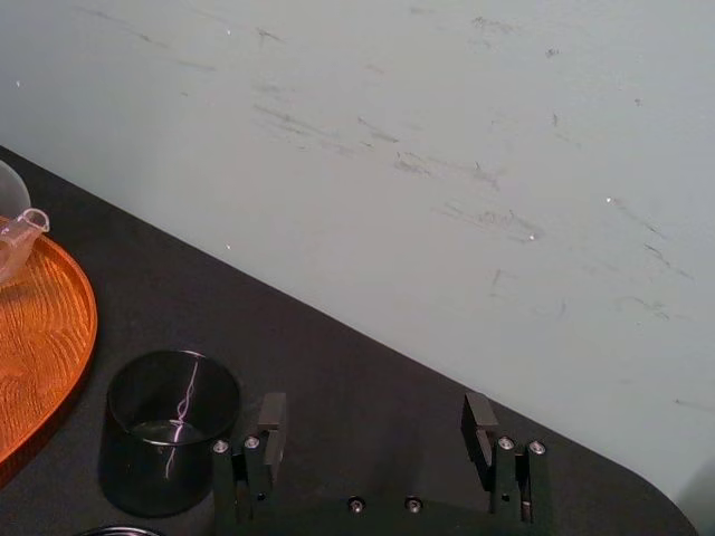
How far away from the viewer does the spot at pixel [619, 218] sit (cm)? Around 35.1 cm.
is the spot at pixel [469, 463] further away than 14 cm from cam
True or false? true
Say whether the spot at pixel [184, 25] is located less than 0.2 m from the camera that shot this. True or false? false
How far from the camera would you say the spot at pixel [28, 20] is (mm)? It's 446 mm away.
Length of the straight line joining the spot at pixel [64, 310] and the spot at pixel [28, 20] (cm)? Close to 33.5 cm.
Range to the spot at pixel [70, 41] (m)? About 0.439 m.
